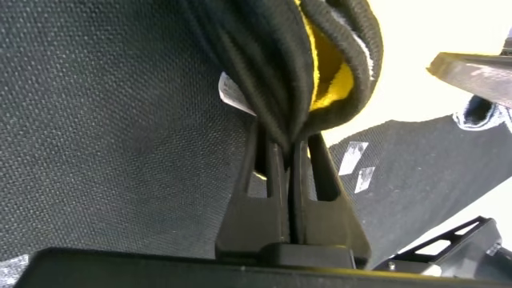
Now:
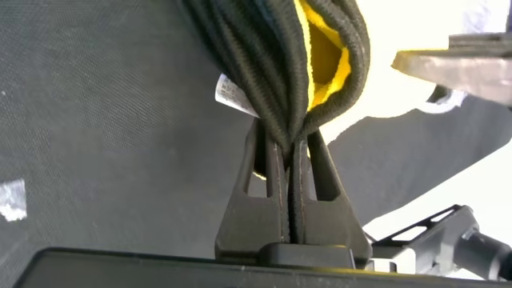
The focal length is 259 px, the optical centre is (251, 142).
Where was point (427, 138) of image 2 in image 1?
[480, 155]
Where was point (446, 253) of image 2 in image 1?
[467, 268]
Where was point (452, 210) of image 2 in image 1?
[477, 223]
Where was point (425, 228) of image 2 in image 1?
[449, 242]
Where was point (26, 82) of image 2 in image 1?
[24, 114]
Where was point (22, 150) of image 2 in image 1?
[16, 220]
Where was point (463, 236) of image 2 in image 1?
[488, 252]
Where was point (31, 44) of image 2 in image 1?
[32, 49]
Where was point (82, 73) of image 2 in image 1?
[117, 96]
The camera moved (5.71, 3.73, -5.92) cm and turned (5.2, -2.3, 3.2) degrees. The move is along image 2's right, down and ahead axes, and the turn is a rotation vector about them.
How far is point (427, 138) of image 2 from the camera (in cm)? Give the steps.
In image 1: (480, 155)
Lens distortion: small
With the camera's turn undone = (480, 155) rotated by (-5.2, 2.3, -3.2) degrees = (502, 166)
Disparity in x = 502 - 427 = 75 px
Pixels from centre = 502 - 251 = 251 px
Depth = (focal length * move right - pixels from centre * move ahead) / disparity = (259 * 5.71 - 251 * (-5.92)) / 75 = (1478.89 - (-1485.92)) / 75 = 2964.81 / 75 = 39.5 cm
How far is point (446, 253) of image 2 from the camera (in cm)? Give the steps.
In image 1: (467, 268)
Lens distortion: small
With the camera's turn undone = (467, 268) rotated by (-5.2, 2.3, -3.2) degrees = (505, 290)
Disparity in x = 505 - 446 = 59 px
Pixels from centre = 505 - 251 = 254 px
Depth = (focal length * move right - pixels from centre * move ahead) / disparity = (259 * 5.71 - 254 * (-5.92)) / 59 = (1478.89 - (-1503.68)) / 59 = 2982.57 / 59 = 50.6 cm
